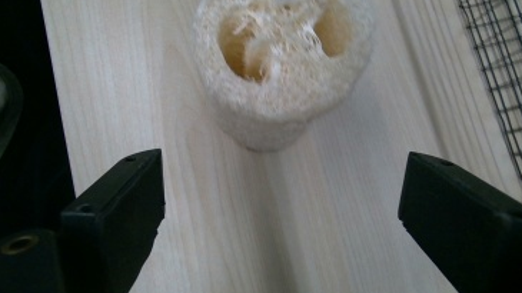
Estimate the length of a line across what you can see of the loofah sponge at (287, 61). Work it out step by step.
Actual size ≈ 5.6 cm
Edge pixels: (196, 61), (366, 61)
Apparent size = 366 - 196 = 170 px
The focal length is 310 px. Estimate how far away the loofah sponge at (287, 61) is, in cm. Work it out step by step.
Depth = focal length · actual size / apparent size = 310 · 5.6 / 170 = 10.2 cm
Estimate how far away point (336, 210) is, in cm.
17.4
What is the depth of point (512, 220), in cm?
6.1
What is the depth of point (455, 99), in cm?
18.2
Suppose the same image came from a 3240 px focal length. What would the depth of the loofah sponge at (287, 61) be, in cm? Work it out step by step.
Depth = focal length · actual size / apparent size = 3240 · 5.6 / 170 = 106.7 cm
